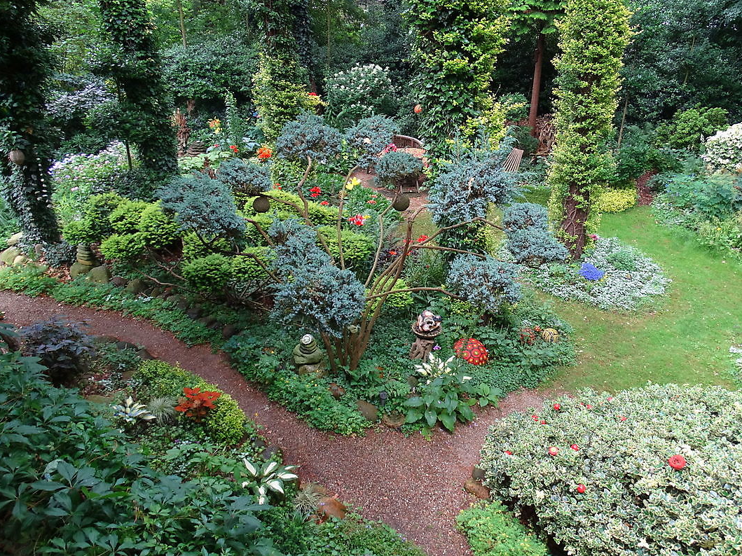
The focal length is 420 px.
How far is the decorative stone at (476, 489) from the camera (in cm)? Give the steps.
Edges: (464, 482), (490, 496)
Physical size ≈ 26.6 cm
Apparent size = sqrt((490 - 464)^2 + (496 - 482)^2) = 30 px
Depth = focal length * physical size / apparent size = 420 * 26.6 / 30 = 372.4 cm
